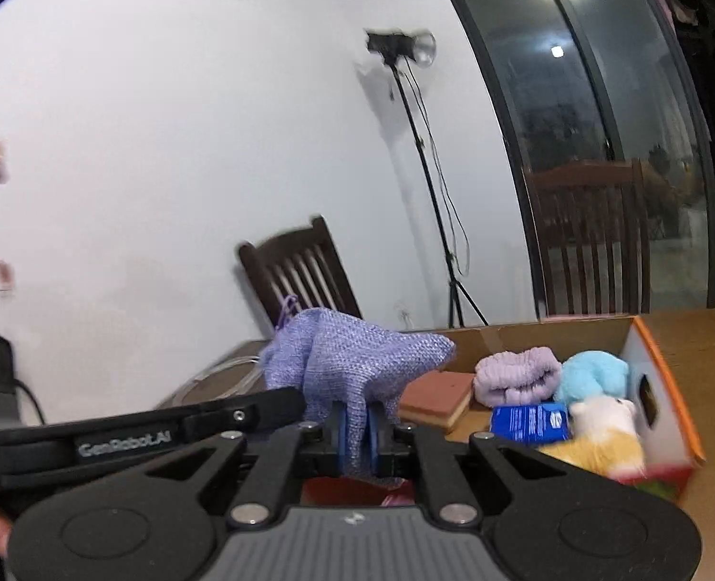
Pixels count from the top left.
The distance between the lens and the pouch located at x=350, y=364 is 136 millimetres.
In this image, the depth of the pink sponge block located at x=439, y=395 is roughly 368 millimetres.
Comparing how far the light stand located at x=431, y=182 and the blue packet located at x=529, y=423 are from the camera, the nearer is the blue packet.
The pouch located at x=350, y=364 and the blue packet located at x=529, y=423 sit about 236 millimetres from each other.
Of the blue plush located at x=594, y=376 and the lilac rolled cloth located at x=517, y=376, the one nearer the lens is the blue plush.
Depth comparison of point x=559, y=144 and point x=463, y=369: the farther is point x=559, y=144.
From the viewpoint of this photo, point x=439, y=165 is 1703 millimetres away.
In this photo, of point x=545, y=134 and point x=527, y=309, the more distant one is point x=527, y=309.
